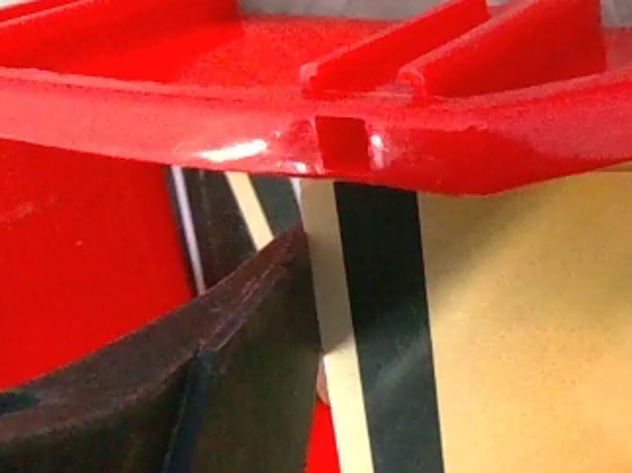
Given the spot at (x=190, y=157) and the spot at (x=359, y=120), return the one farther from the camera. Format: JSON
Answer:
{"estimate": "spot at (x=190, y=157)"}
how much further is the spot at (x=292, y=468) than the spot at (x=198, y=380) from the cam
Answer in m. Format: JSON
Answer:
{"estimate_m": 0.030}
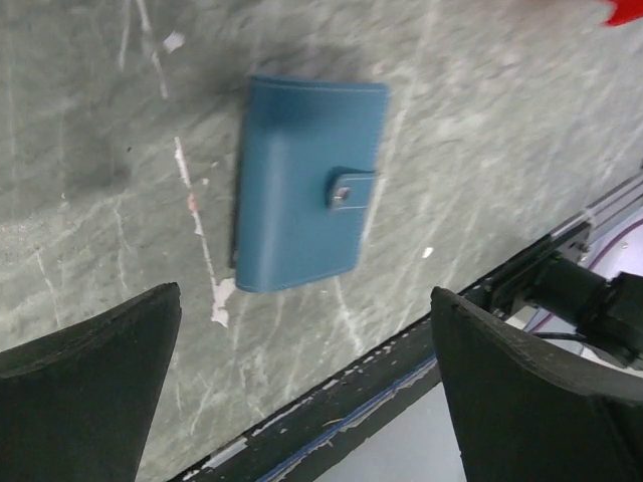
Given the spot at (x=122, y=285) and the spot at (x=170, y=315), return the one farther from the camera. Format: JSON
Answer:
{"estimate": "spot at (x=122, y=285)"}
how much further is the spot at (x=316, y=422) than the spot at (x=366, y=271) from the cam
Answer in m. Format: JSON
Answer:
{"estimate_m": 0.052}
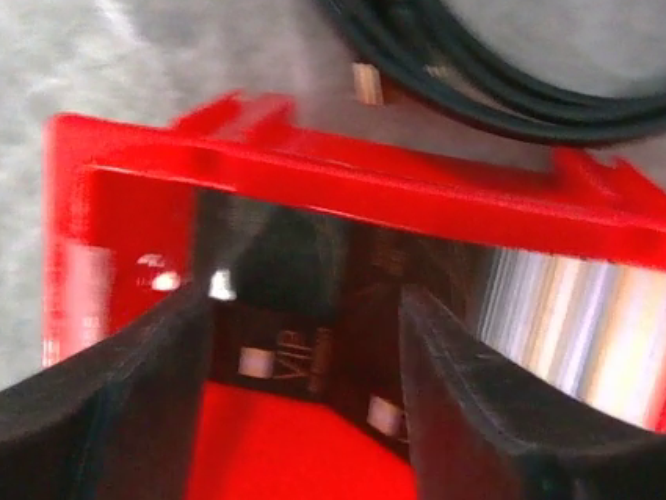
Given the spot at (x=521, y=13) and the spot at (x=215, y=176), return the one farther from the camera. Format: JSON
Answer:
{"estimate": "spot at (x=521, y=13)"}
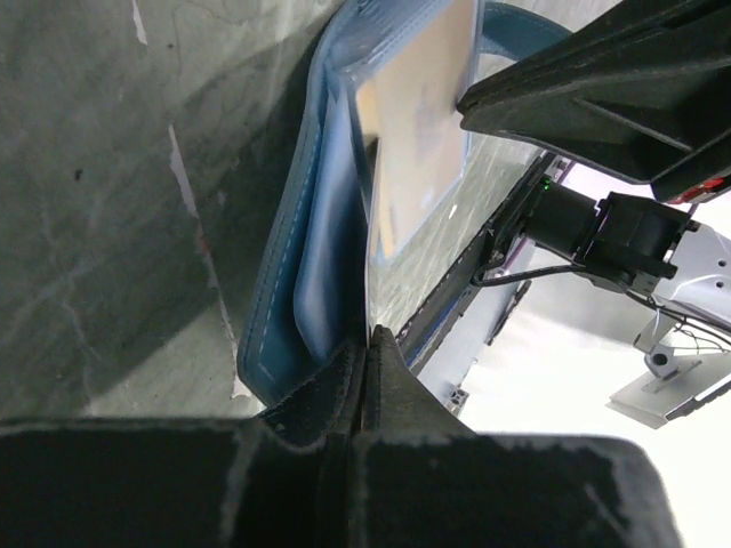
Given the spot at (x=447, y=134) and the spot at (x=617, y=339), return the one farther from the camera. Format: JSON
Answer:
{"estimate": "spot at (x=617, y=339)"}
